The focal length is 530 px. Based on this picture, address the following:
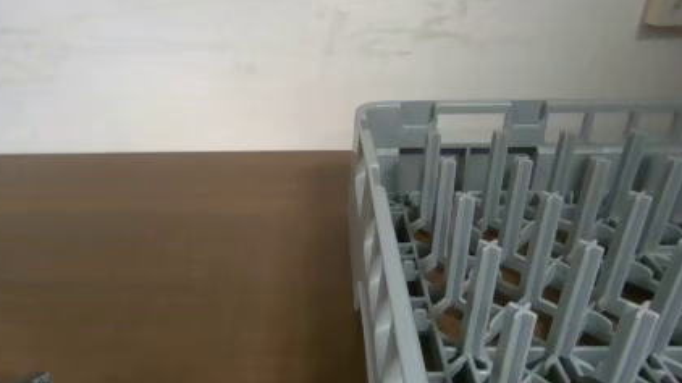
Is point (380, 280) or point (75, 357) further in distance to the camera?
point (75, 357)

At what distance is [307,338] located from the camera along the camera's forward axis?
34.8cm

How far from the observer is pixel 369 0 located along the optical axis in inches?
21.85

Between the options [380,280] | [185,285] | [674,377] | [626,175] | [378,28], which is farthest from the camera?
[378,28]

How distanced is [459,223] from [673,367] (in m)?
0.145

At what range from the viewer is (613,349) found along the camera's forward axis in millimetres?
250

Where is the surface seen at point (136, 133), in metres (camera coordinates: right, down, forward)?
(-0.244, -0.069, 0.611)

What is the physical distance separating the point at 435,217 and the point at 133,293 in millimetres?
243

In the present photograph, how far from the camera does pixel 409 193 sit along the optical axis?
498 millimetres

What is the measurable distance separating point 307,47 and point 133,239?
0.275 m

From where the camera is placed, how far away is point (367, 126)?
1.513 feet

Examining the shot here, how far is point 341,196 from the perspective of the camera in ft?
1.735

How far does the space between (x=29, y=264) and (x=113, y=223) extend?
0.081 metres

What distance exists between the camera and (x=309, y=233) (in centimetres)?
46.6

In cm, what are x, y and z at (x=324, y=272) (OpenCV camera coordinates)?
(-1.4, 6.5, 41.7)

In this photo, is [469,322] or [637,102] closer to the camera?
[469,322]

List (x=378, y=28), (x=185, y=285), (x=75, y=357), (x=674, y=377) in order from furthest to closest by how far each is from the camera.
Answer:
(x=378, y=28) > (x=185, y=285) > (x=75, y=357) > (x=674, y=377)

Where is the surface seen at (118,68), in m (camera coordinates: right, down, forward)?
(-0.249, -0.138, 0.576)

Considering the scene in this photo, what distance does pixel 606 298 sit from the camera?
363 mm

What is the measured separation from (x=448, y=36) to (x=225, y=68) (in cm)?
24.5

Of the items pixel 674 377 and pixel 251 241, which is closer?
pixel 674 377

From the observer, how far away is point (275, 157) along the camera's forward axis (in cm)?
61.2

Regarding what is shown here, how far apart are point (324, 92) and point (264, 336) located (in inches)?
12.86
